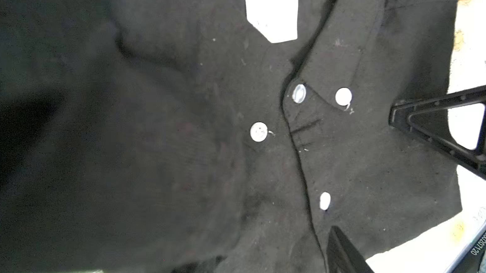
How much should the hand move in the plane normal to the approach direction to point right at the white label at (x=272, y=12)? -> 0.2 cm right and 8.4 cm up.
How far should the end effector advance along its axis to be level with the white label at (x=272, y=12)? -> 7.7 cm.
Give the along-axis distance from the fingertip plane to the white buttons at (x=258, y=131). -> 5.4 cm.
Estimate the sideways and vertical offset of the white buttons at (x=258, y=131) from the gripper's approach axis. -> 0.6 cm left and 2.0 cm up.
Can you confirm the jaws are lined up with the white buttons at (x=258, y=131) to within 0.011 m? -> Nope.
